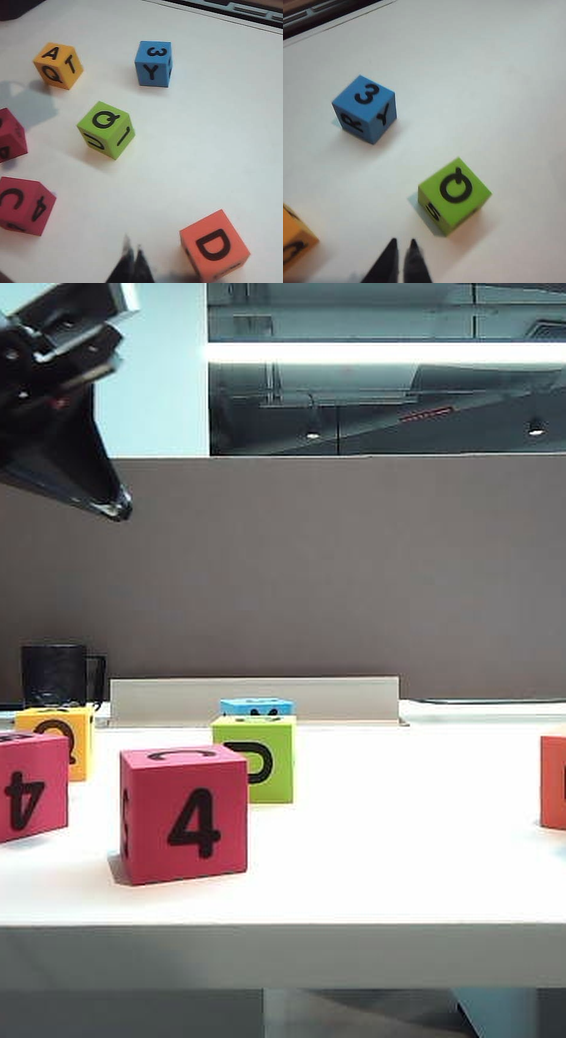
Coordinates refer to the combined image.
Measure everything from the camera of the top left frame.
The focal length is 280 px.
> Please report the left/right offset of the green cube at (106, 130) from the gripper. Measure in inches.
2.6 inches left
